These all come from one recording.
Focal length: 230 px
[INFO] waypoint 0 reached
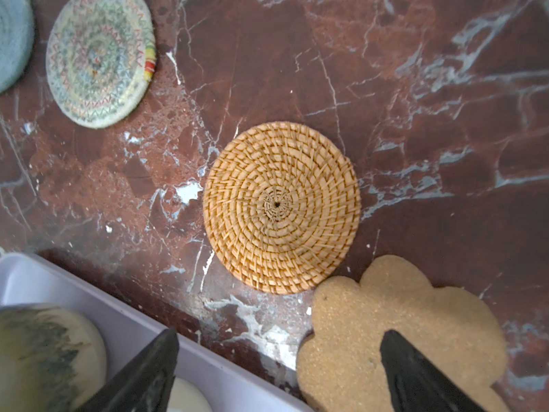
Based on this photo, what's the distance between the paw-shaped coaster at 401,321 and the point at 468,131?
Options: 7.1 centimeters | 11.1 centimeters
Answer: 11.1 centimeters
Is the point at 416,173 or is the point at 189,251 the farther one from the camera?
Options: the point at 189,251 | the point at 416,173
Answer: the point at 189,251
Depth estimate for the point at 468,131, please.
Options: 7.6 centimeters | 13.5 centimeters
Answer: 13.5 centimeters
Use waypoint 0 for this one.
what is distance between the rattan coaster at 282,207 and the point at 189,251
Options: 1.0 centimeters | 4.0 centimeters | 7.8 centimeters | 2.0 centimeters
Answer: 7.8 centimeters
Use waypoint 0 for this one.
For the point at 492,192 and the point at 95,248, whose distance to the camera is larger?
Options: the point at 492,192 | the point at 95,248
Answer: the point at 95,248
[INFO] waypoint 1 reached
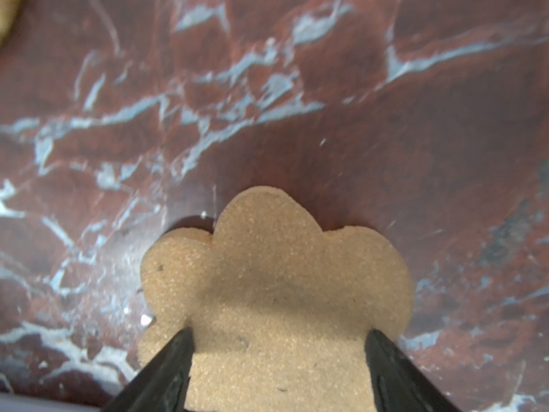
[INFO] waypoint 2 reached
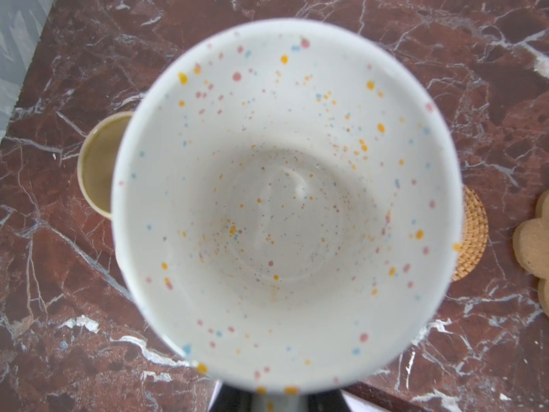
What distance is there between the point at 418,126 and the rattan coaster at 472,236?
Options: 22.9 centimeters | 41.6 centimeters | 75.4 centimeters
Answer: 22.9 centimeters
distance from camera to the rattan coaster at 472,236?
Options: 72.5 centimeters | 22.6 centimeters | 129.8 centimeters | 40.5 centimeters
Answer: 22.6 centimeters
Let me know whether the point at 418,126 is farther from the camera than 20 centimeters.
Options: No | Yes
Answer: No
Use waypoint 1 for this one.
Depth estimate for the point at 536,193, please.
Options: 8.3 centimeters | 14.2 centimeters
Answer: 8.3 centimeters
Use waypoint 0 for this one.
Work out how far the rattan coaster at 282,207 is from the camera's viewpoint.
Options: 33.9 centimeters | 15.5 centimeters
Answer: 15.5 centimeters
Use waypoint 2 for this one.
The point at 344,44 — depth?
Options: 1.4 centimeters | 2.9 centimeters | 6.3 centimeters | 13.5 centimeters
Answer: 6.3 centimeters
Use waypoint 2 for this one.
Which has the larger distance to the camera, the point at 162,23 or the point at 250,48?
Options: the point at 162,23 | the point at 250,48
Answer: the point at 162,23
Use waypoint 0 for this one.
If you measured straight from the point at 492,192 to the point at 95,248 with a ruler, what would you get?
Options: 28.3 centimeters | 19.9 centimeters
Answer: 28.3 centimeters
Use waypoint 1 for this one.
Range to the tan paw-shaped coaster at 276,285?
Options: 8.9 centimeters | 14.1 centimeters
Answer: 8.9 centimeters
